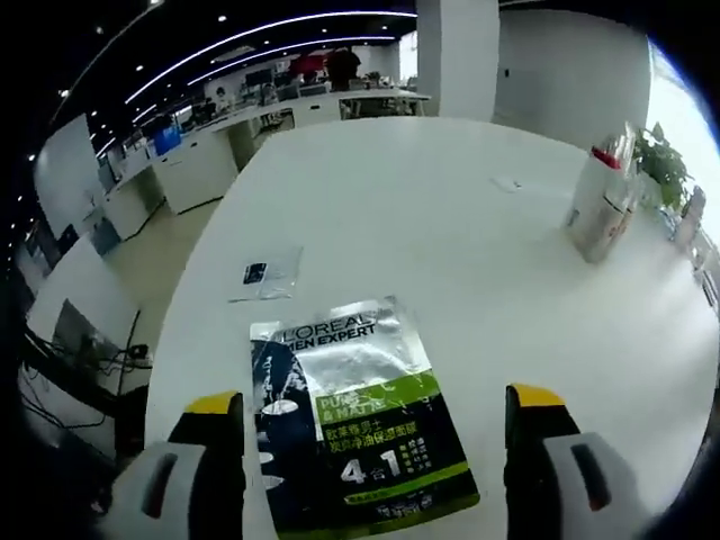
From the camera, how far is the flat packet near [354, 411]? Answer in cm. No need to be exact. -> 13cm.
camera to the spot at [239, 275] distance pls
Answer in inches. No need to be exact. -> 8in.
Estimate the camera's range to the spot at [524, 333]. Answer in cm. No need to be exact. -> 16cm.
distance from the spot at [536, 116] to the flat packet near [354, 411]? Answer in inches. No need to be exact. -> 131in.
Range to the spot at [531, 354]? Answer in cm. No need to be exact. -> 14cm.
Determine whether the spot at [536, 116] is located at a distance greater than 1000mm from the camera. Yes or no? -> Yes.
